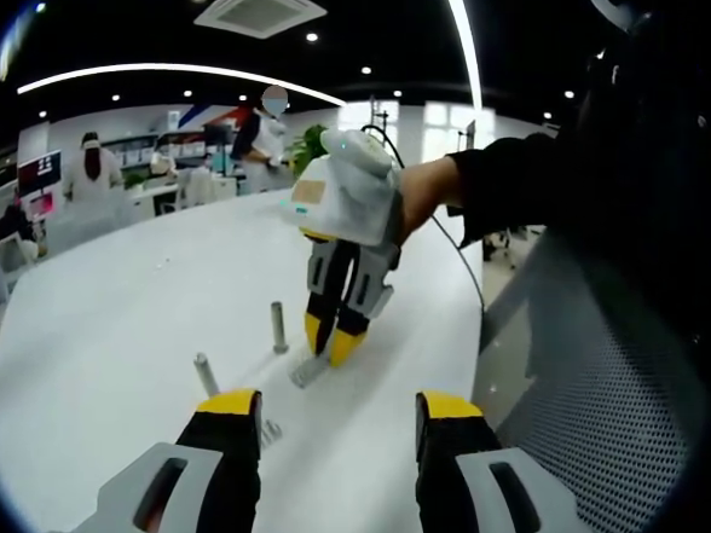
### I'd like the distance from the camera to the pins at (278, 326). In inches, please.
9.5 inches

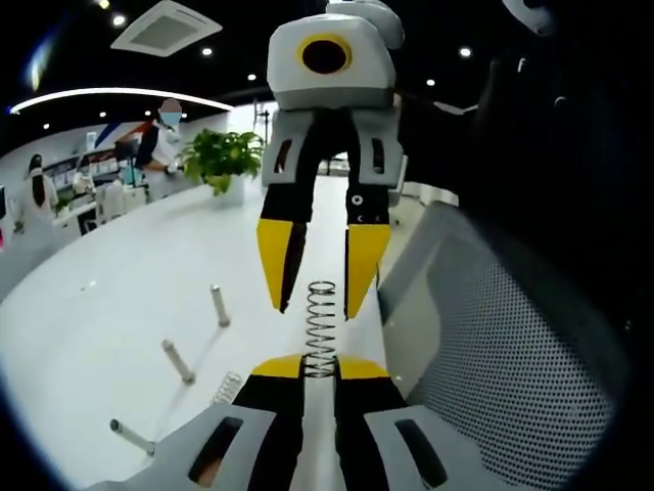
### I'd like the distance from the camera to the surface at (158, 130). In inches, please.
39.9 inches

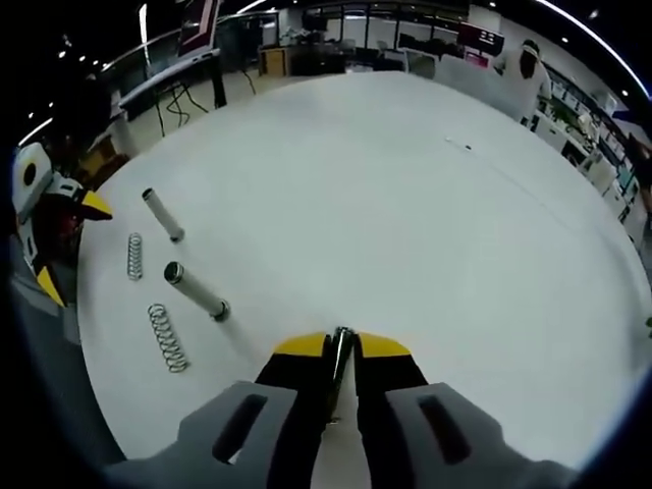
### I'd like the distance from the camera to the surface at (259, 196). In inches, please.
7.9 inches

